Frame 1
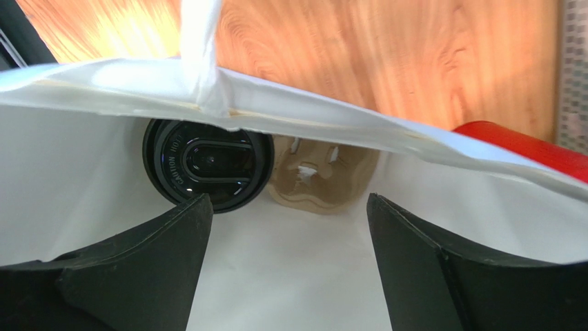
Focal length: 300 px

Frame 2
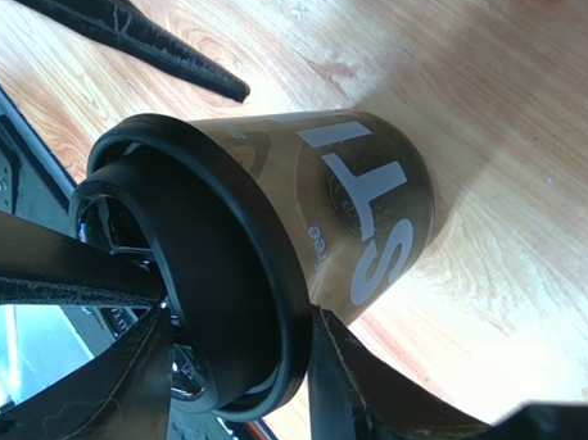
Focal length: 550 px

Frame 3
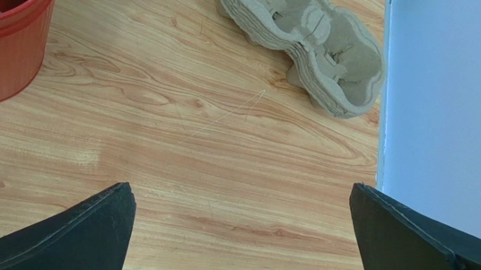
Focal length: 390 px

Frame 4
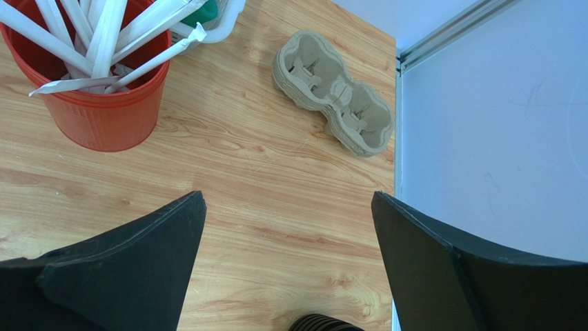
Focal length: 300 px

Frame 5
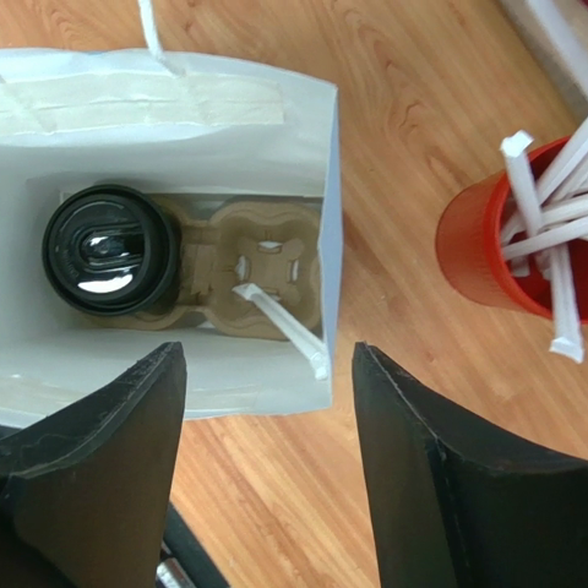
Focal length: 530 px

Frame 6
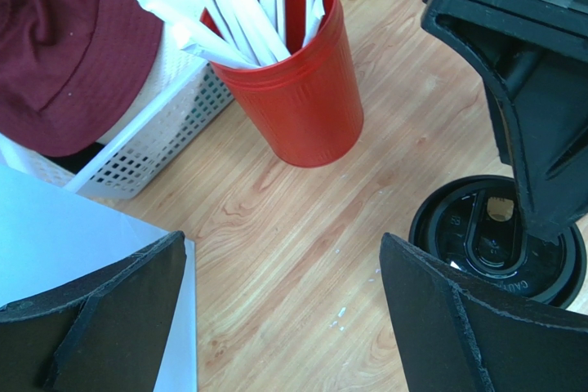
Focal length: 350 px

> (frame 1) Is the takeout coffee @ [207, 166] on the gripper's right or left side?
left
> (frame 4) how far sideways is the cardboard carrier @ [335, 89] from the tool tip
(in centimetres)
6.5 to the right
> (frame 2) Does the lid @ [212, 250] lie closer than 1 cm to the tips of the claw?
No.
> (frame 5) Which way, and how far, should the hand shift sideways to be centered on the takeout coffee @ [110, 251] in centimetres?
10.3 to the left
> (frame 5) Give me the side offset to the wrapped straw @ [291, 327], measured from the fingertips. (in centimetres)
1.6 to the right
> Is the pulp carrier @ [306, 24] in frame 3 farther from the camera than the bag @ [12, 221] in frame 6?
Yes.
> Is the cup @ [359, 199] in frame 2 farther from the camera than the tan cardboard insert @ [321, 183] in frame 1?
No.
